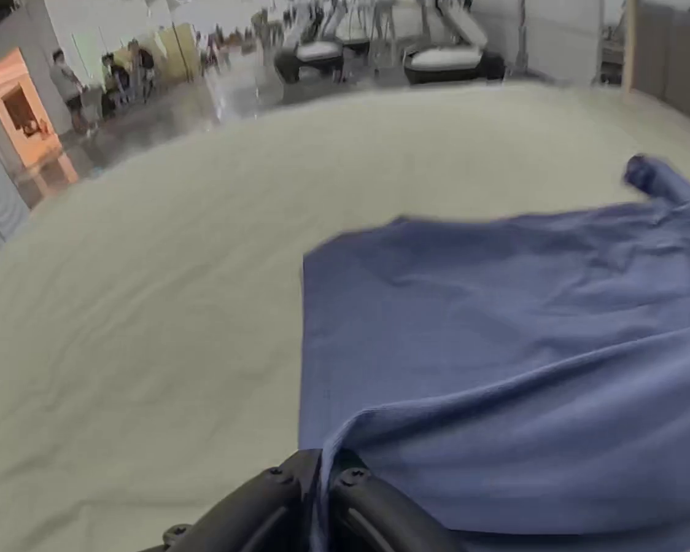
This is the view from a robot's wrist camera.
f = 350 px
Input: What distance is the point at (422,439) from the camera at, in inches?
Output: approx. 6.6 inches
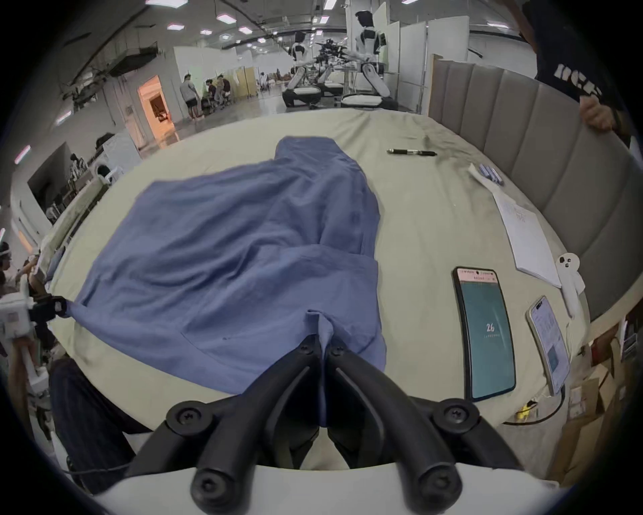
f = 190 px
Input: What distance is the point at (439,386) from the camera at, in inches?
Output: approx. 5.4 inches
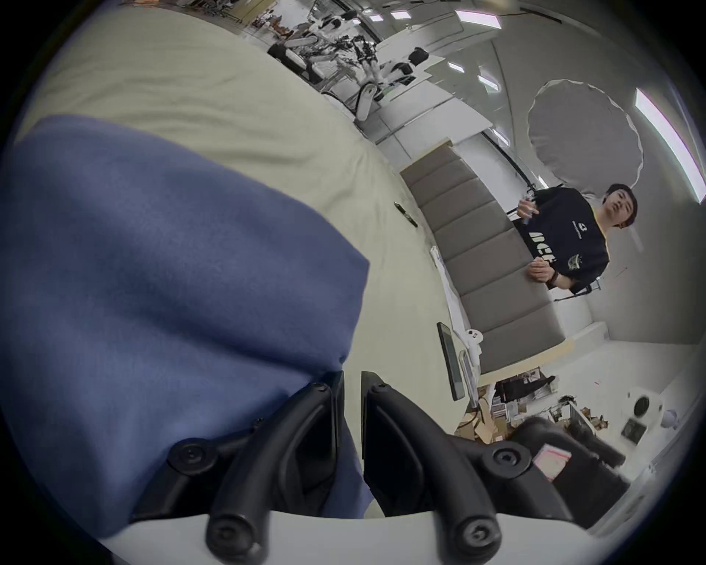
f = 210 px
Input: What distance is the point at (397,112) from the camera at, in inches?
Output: approx. 108.7 inches
